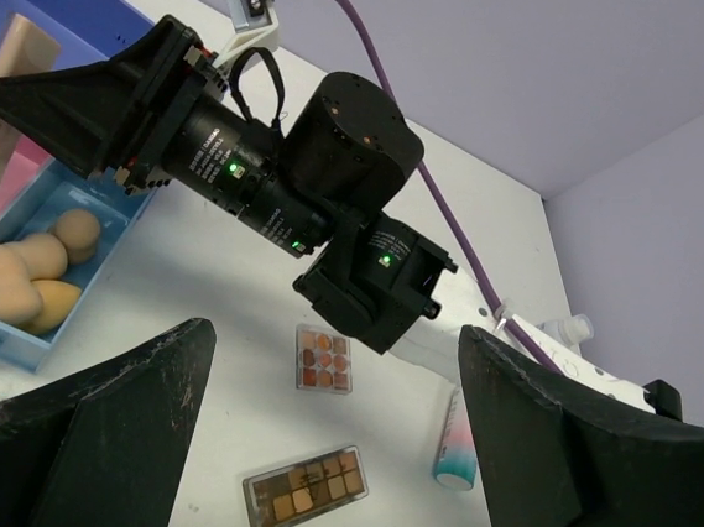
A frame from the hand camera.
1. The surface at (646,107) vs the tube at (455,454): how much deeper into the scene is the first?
Approx. 0.306 m.
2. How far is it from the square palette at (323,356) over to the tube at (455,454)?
Approx. 0.193 m.
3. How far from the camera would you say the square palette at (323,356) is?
Approx. 0.535 m.
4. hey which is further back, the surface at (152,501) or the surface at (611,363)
The surface at (611,363).
